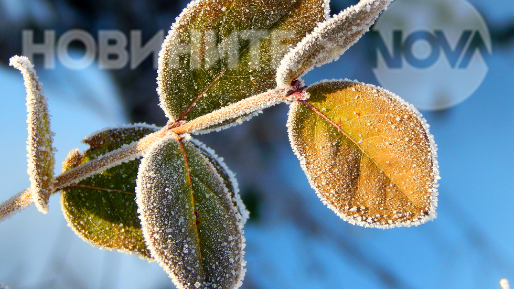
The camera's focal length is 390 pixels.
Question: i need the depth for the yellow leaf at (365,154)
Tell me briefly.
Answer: Estimated at 8 cm.

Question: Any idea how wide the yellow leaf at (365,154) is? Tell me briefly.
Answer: About 3 cm across.

